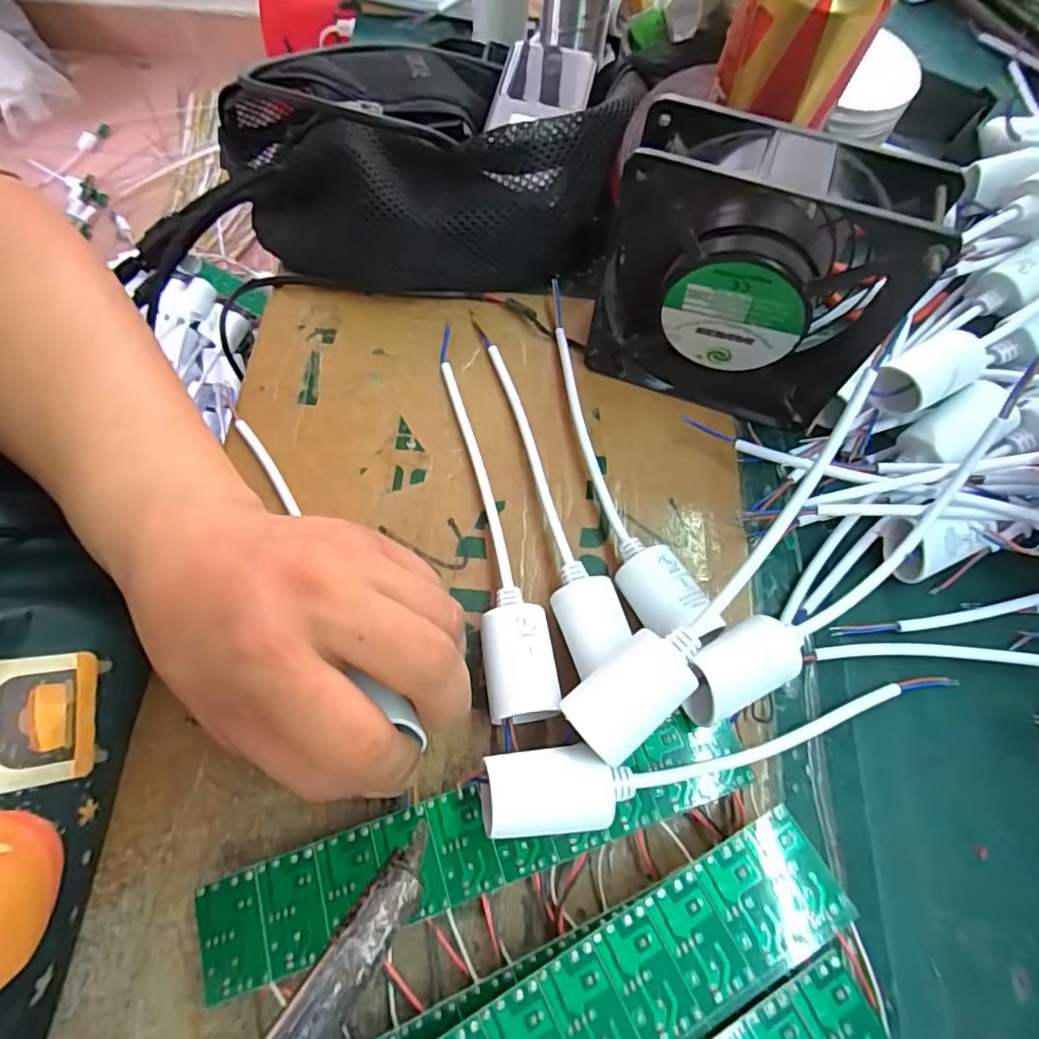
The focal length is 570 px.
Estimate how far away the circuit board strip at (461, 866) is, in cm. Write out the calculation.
Endpoints: (200, 947), (740, 743)
Physical size ≈ 21.2 cm
Apparent size = √((740 − 200)² + (947 − 743)²) = 577 px
Depth = focal length × physical size ÷ apparent size = 570 × 21.2 ÷ 577 = 20.9 cm
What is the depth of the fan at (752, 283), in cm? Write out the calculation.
Endpoints: (622, 171), (957, 255)
Physical size ≈ 15.7 cm
Apparent size = √((957 − 622)² + (255 − 171)²) = 345 px
Depth = focal length × physical size ÷ apparent size = 570 × 15.7 ÷ 345 = 25.9 cm
